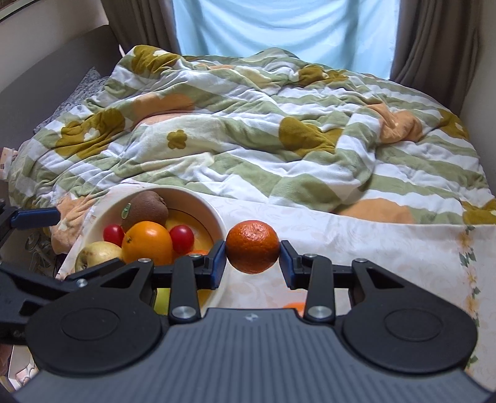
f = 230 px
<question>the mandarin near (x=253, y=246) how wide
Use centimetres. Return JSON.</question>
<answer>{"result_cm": 3.1}</answer>
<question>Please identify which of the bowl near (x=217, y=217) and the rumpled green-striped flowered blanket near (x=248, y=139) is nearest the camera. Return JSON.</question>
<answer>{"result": "bowl"}</answer>
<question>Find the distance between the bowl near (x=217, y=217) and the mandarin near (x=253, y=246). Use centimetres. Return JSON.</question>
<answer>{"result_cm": 11.8}</answer>
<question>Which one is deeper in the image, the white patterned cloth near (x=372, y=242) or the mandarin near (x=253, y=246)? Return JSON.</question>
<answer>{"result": "white patterned cloth"}</answer>
